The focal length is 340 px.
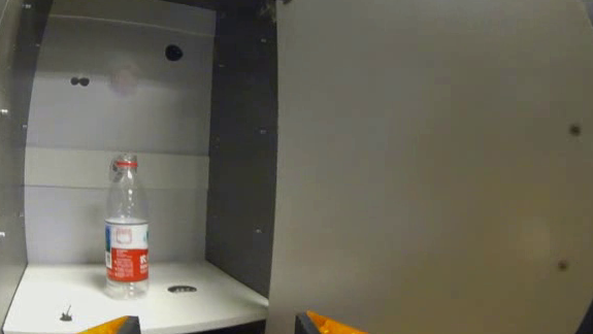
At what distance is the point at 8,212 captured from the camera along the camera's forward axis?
12.81 inches

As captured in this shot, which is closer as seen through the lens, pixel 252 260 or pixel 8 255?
pixel 8 255

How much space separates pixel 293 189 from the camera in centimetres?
42.3

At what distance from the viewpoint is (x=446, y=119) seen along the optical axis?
0.272m

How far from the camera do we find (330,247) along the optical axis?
378 mm

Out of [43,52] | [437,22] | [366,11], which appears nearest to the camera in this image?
[437,22]

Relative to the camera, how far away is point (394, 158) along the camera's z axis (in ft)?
1.037

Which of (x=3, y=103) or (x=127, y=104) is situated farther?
(x=127, y=104)

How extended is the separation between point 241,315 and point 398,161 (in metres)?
0.329

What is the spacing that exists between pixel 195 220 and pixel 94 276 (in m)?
0.254

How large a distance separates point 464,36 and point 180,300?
531 millimetres

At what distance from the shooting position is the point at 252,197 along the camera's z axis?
0.541 m

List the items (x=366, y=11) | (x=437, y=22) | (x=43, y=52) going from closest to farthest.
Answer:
(x=437, y=22) → (x=366, y=11) → (x=43, y=52)

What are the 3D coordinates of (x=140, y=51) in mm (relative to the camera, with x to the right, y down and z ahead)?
(-304, -271, 575)

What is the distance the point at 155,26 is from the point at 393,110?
0.545m

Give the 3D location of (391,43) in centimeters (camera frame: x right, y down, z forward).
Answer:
(10.3, -13.9, 30.8)

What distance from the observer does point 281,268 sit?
0.438 meters

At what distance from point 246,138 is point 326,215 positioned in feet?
0.774

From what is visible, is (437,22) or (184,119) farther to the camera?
(184,119)

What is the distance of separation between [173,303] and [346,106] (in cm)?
39.9

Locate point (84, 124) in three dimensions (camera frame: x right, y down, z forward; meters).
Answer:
(-0.391, -0.092, 0.517)

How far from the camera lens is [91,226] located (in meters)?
0.521

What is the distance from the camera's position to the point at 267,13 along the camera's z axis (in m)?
0.480
